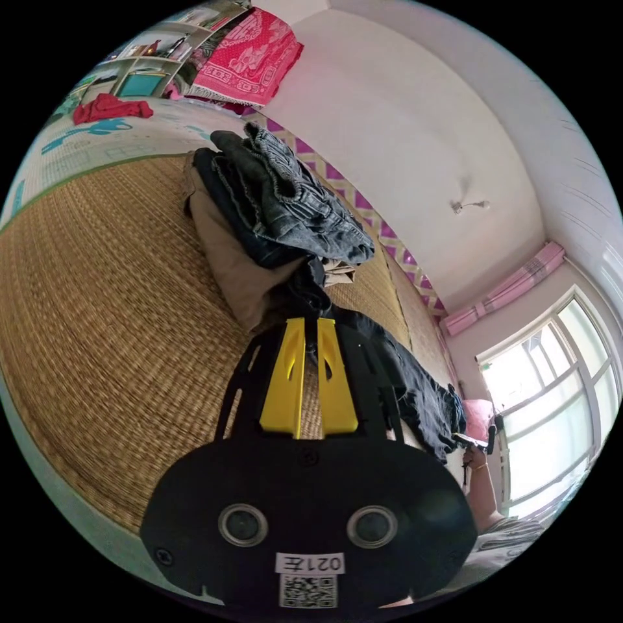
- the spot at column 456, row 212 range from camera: 71.1 in.
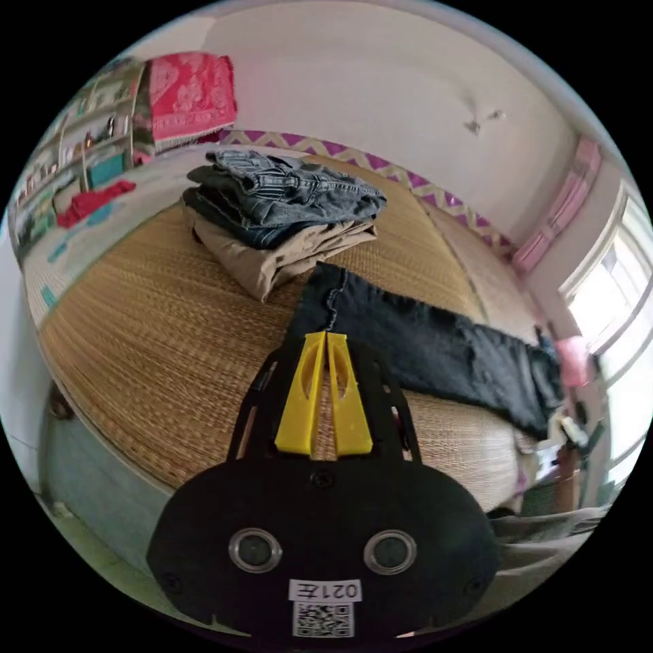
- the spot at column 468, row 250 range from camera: 45.7 in.
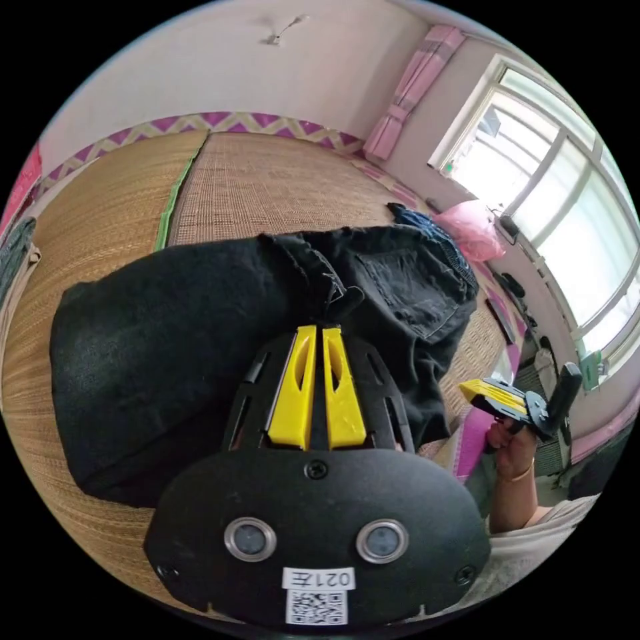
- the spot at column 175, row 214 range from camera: 13.1 in.
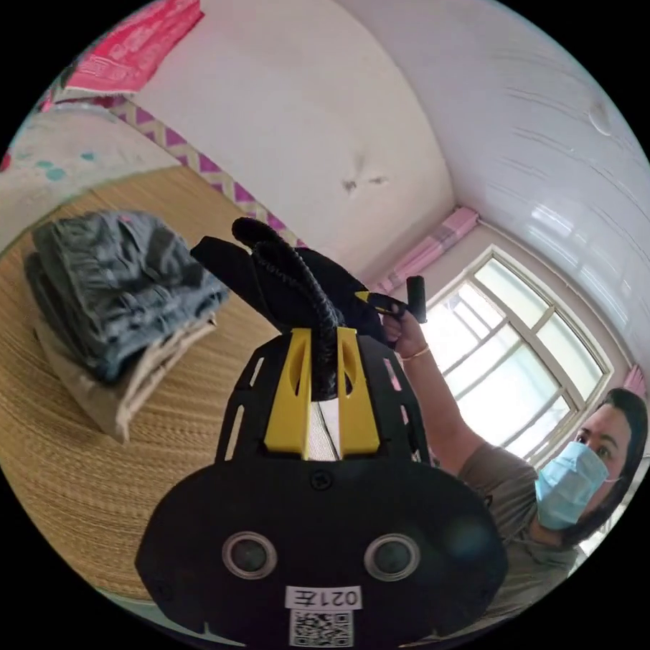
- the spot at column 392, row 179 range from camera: 90.6 in.
